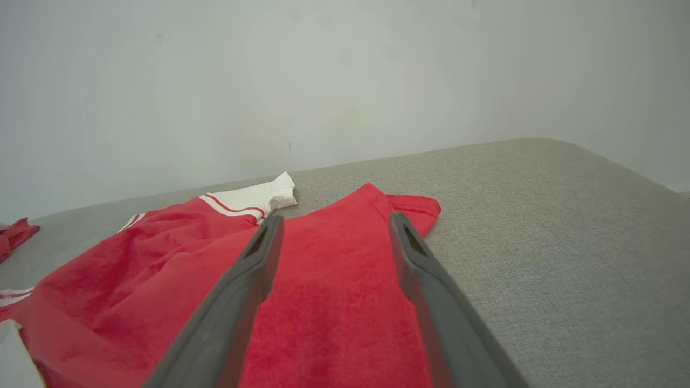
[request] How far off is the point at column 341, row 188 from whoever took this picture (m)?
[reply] 0.345 metres
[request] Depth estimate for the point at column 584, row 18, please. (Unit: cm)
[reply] 45.3 centimetres
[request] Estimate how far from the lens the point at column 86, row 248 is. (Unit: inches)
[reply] 12.3 inches
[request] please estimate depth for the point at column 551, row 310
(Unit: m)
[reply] 0.168 metres
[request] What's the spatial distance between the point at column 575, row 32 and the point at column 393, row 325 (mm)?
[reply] 642 millimetres
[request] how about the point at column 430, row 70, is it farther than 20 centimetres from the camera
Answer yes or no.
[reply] Yes
